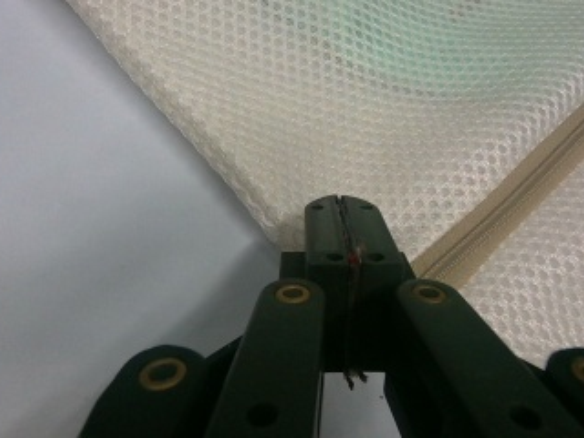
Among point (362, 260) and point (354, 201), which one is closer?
point (362, 260)

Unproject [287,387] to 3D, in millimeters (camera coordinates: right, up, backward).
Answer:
(-1, -22, -51)

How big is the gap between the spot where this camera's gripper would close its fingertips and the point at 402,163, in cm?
3.6

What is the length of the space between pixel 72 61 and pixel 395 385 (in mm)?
135

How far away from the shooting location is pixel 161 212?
0.114m

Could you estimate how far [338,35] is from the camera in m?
0.143

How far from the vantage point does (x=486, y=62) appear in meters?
0.152

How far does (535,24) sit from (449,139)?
8.0 cm

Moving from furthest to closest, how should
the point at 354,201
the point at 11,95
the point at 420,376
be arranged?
the point at 11,95
the point at 354,201
the point at 420,376

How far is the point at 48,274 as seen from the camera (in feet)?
0.336

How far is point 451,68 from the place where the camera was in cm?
15.0

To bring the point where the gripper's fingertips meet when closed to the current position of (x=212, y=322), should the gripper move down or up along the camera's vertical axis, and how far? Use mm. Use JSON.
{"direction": "down", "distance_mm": 25}

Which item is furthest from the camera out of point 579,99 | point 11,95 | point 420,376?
point 579,99

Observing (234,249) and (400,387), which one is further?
(234,249)

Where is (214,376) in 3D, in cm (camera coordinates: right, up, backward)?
(-1.2, -2.5, -6.2)

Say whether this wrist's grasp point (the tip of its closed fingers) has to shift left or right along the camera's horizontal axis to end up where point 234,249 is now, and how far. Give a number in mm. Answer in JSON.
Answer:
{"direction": "left", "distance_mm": 29}

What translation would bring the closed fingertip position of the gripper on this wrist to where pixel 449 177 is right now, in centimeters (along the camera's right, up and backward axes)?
(3.5, 1.4, -0.6)

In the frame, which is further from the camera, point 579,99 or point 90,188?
point 579,99

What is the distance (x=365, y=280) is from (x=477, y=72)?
0.116m

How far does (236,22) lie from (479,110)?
0.299 feet

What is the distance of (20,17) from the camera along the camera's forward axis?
0.134 m

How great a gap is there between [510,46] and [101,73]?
0.505ft

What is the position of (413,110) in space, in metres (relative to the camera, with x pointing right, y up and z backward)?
(0.044, 0.039, -0.141)

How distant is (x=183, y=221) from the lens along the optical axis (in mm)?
114

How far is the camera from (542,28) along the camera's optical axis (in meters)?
0.163

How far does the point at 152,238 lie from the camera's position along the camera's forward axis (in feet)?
0.362

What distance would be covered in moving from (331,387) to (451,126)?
9.5cm
